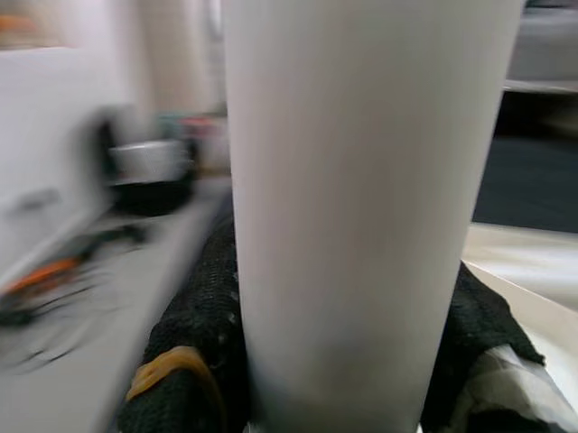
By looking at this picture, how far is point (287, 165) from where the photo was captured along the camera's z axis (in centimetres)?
5.3

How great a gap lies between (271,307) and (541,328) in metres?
0.30

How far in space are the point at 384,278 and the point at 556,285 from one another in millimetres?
339

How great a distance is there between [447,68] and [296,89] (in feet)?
0.06

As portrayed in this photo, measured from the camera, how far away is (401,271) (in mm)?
55

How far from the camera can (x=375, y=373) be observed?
2.17 inches

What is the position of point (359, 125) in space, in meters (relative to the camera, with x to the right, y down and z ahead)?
(0.009, -0.011, 0.048)

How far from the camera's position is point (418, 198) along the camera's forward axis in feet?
0.17

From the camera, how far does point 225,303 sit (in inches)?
2.41

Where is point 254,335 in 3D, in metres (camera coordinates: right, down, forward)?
(-0.006, 0.020, 0.058)

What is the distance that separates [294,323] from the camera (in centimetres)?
5.4

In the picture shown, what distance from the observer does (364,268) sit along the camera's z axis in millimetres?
55

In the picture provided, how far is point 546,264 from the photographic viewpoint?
13.58 inches

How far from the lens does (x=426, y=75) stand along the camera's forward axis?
4.6cm

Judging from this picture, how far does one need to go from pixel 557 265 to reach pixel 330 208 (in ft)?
1.25

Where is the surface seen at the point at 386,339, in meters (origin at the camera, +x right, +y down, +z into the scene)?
(0.014, 0.019, 0.054)

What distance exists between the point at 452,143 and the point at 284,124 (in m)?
0.02

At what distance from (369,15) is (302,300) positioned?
0.124 ft
